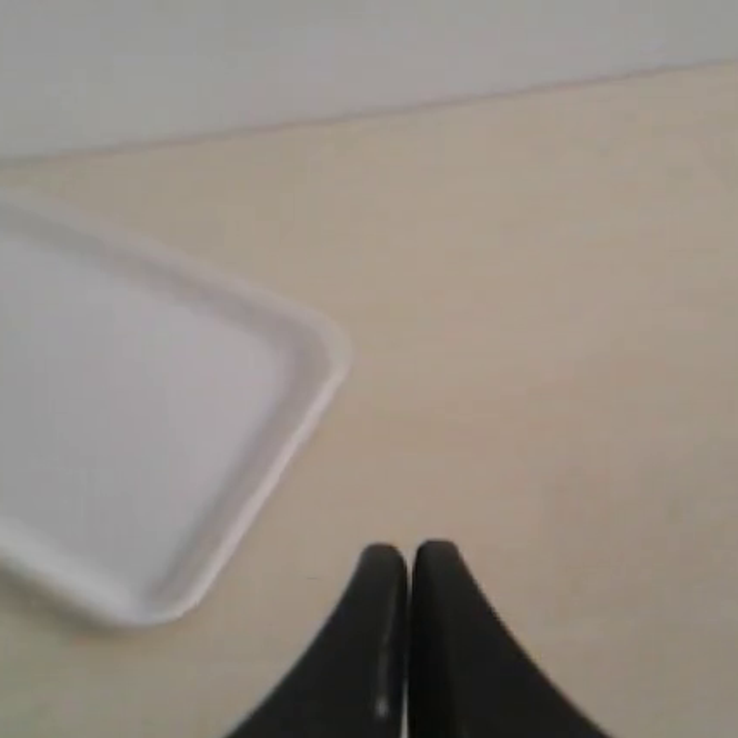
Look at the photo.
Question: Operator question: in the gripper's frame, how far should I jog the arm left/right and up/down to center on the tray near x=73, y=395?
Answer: Shift 176 millimeters to the left and 95 millimeters down.

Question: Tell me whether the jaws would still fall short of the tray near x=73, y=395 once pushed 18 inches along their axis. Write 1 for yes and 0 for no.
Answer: 0

